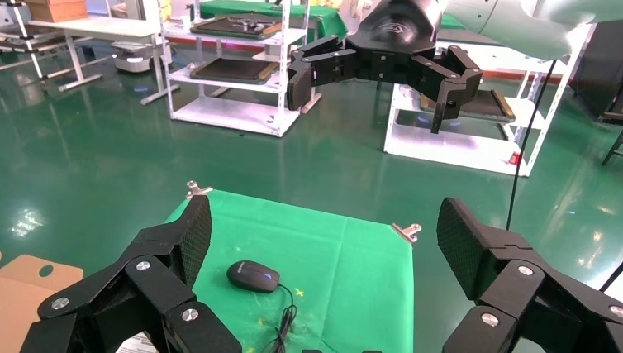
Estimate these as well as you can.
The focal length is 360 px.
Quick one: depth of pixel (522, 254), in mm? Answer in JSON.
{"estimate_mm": 116}

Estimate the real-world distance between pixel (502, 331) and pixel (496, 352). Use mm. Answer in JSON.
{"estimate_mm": 7}

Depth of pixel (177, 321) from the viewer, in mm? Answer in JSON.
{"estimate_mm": 83}

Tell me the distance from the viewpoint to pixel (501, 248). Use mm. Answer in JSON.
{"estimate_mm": 119}

